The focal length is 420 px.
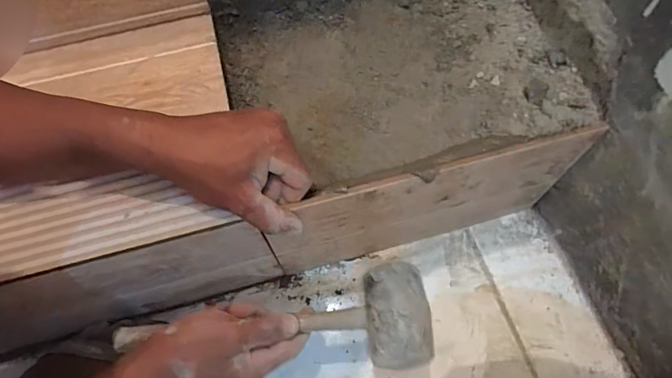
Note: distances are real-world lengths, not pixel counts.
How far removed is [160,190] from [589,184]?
416 mm

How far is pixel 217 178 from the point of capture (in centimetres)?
31.7

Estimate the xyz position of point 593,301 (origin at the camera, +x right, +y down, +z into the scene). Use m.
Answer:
(0.296, 0.130, 0.488)

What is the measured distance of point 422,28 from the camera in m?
0.471

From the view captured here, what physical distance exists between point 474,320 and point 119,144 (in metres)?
0.408

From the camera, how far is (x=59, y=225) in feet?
1.147

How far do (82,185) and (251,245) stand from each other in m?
0.155

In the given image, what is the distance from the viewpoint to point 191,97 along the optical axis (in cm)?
40.3

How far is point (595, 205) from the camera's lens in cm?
43.3

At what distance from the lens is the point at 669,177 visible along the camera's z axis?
0.341m

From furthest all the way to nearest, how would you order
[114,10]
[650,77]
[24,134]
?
[114,10], [650,77], [24,134]

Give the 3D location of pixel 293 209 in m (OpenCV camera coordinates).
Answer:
(-0.036, 0.017, 0.354)

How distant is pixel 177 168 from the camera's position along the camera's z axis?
31.4cm

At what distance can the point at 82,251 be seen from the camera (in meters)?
0.337

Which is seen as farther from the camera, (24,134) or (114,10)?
(114,10)

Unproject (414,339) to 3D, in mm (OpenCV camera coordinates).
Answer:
(68, 129, 366)

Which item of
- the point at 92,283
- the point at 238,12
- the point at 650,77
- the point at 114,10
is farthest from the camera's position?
the point at 238,12

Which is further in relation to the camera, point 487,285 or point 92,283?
point 487,285

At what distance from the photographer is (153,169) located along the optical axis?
0.319 m

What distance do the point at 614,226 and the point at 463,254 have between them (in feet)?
0.542

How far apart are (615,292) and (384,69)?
0.334 m

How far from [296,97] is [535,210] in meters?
0.336

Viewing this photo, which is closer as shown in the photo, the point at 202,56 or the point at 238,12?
the point at 202,56
